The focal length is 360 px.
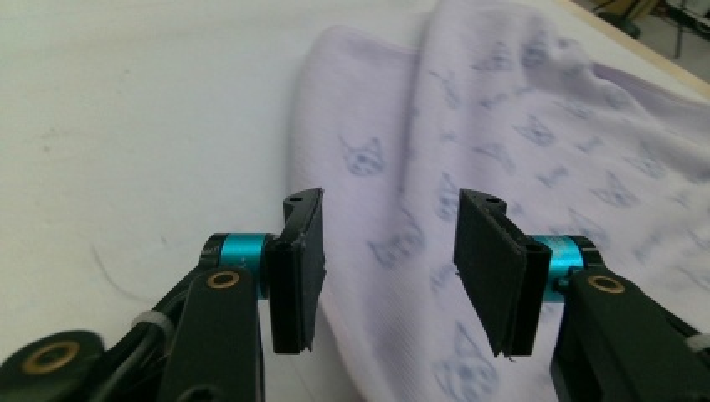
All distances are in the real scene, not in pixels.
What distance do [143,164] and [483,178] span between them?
174 mm

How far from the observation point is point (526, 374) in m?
0.14

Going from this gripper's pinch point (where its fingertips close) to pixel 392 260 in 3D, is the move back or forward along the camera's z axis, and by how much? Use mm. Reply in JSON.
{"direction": "forward", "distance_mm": 48}

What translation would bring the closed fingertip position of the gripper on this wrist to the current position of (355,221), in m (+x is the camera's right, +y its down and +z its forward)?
(-0.009, 0.002, 0.056)

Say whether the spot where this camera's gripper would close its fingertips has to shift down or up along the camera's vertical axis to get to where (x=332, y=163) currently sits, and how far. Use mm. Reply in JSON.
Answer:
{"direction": "up", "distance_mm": 27}

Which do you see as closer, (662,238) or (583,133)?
(662,238)

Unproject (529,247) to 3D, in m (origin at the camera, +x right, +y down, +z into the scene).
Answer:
(0.036, 0.009, 0.074)

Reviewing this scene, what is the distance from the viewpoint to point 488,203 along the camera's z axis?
0.312ft

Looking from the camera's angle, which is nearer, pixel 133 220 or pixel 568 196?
pixel 133 220

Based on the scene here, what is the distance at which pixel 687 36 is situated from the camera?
93.77 inches

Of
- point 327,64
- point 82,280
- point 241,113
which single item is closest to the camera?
point 82,280

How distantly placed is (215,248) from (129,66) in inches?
6.94

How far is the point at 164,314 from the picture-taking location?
0.07 m

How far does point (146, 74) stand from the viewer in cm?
20.0

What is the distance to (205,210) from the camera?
0.514 ft

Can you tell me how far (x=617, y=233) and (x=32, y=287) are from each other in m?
0.27

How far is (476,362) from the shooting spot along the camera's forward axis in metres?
0.14

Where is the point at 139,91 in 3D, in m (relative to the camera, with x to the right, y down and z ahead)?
(-0.114, -0.058, 0.191)

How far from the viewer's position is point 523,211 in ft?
0.65

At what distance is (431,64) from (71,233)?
23.6 centimetres

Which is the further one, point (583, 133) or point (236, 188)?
point (583, 133)

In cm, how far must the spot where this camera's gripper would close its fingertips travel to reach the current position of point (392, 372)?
5.9

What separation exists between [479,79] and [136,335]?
270mm

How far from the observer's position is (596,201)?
0.706ft

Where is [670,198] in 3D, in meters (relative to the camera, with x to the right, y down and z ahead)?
(0.203, -0.002, 0.232)

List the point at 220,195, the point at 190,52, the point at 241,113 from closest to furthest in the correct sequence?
the point at 220,195 → the point at 241,113 → the point at 190,52

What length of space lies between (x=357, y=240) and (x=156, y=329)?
0.11 metres
